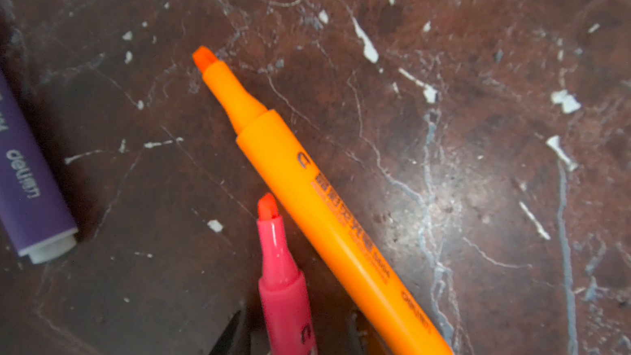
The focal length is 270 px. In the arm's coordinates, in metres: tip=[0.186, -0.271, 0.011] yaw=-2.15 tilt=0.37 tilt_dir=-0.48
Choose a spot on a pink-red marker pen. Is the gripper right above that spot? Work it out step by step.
Pink-red marker pen: pixel (281, 283)
Where the gripper would land: (297, 325)
Error right in the picture ~ -0.004 m
Error up in the picture ~ 0.019 m
Picture right, in the arm's axes = (cos(yaw), sin(yaw)) = (cos(-2.15), sin(-2.15)) = (-0.547, -0.837)
Picture up, in the arm's axes = (-sin(yaw), cos(yaw)) = (0.837, -0.547)
Move = error right * picture right + error up * picture up = -0.004 * (-0.547, -0.837) + 0.019 * (0.837, -0.547) = (0.018, -0.007) m
Target = tip + move = (0.186, -0.271) + (0.018, -0.007) = (0.204, -0.278) m
Length of the move = sqrt(0.018**2 + (-0.007)**2) = 0.019 m
Lined up (within 0.02 m)? 0.019 < 0.02, so yes
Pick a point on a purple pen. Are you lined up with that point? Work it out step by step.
Purple pen: pixel (20, 169)
Where the gripper would land: (297, 325)
Error right in the picture ~ -0.087 m
Error up in the picture ~ 0.052 m
Picture right, in the arm's axes = (cos(yaw), sin(yaw)) = (cos(-2.15), sin(-2.15)) = (-0.547, -0.837)
Picture up, in the arm's axes = (-sin(yaw), cos(yaw)) = (0.837, -0.547)
Move = error right * picture right + error up * picture up = -0.087 * (-0.547, -0.837) + 0.052 * (0.837, -0.547) = (0.091, 0.044) m
Target = tip + move = (0.186, -0.271) + (0.091, 0.044) = (0.277, -0.227) m
Length of the move = sqrt(0.091**2 + 0.044**2) = 0.101 m
Lined up (within 0.02 m)? 0.101 >= 0.02, so no
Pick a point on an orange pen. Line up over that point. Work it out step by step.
Orange pen: pixel (284, 164)
Where the gripper would land: (297, 325)
Error right in the picture ~ -0.003 m
Error up in the picture ~ 0.053 m
Picture right, in the arm's axes = (cos(yaw), sin(yaw)) = (cos(-2.15), sin(-2.15)) = (-0.547, -0.837)
Picture up, in the arm's axes = (-sin(yaw), cos(yaw)) = (0.837, -0.547)
Move = error right * picture right + error up * picture up = -0.003 * (-0.547, -0.837) + 0.053 * (0.837, -0.547) = (0.046, -0.026) m
Target = tip + move = (0.186, -0.271) + (0.046, -0.026) = (0.232, -0.297) m
Length of the move = sqrt(0.046**2 + (-0.026)**2) = 0.053 m
Already lined up (within 0.02 m)? 0.053 >= 0.02, so no
